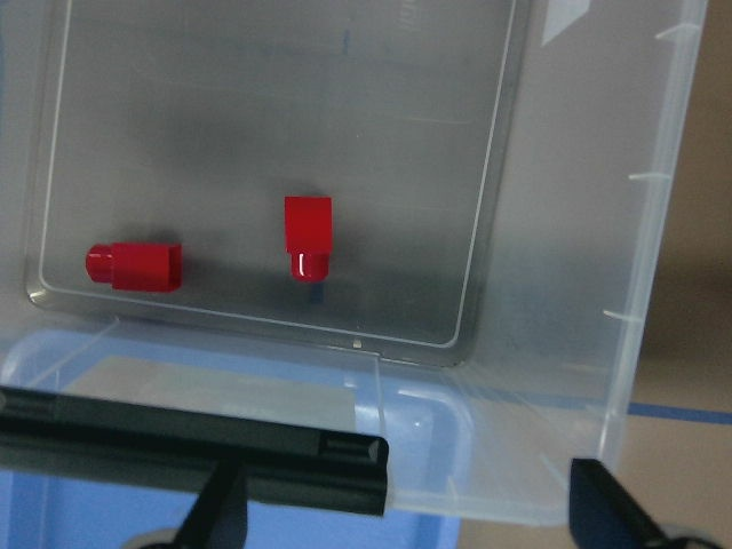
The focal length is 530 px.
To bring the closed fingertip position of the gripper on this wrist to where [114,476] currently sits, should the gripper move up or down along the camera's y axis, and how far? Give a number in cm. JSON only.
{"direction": "down", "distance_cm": 2.6}

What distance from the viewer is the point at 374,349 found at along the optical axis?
0.397 m

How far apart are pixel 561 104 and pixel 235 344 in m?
0.270

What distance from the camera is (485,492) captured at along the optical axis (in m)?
0.238

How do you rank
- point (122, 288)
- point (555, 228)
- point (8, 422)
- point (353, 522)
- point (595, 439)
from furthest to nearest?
1. point (353, 522)
2. point (122, 288)
3. point (555, 228)
4. point (595, 439)
5. point (8, 422)

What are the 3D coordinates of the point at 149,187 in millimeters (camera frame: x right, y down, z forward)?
(-157, -61, 374)

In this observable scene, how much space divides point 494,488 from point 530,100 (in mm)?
262

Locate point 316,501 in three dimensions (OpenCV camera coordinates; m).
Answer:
(-0.023, 0.098, 0.227)

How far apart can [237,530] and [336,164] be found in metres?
0.286

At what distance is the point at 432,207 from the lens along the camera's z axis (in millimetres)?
390

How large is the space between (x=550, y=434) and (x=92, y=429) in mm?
218

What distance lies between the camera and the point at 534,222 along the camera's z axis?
339 millimetres

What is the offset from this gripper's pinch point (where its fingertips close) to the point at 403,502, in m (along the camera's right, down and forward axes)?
(0.002, 0.043, 0.073)

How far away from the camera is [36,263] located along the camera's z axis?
37.4 centimetres

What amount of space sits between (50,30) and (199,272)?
19.2cm

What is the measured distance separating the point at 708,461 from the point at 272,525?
1.157 ft

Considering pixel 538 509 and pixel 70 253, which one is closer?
pixel 538 509

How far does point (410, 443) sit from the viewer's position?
273 mm

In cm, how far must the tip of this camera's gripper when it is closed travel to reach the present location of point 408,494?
8.3

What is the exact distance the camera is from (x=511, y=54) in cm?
38.2

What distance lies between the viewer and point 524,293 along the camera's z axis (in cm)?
33.7

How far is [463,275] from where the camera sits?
0.397 meters

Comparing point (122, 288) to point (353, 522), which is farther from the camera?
point (353, 522)

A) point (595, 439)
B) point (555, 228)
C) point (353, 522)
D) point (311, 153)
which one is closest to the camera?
point (595, 439)

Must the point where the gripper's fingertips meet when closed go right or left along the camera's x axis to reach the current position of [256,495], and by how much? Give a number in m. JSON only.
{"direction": "left", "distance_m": 0.061}

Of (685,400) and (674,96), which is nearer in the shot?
(674,96)

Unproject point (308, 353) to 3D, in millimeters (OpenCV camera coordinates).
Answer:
(-45, 58, 381)
